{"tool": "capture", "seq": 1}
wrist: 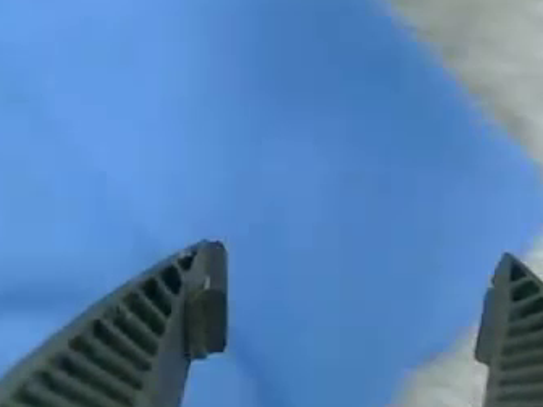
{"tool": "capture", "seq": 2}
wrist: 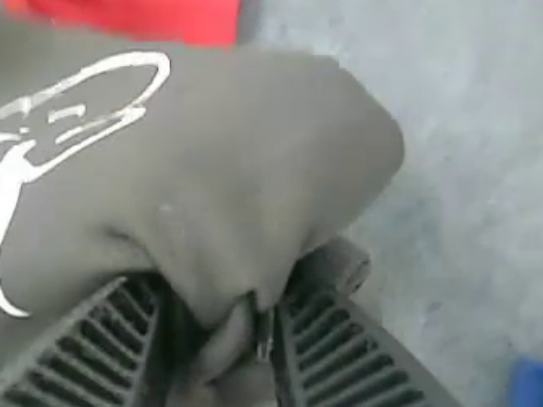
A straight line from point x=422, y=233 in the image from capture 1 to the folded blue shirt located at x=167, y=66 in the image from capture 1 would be 8 centimetres long.
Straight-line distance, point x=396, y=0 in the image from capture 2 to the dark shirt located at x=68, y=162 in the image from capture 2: 30 centimetres.
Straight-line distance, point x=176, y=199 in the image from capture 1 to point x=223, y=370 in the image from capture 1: 5 centimetres.
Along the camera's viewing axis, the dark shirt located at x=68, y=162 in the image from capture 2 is 13 centimetres out.
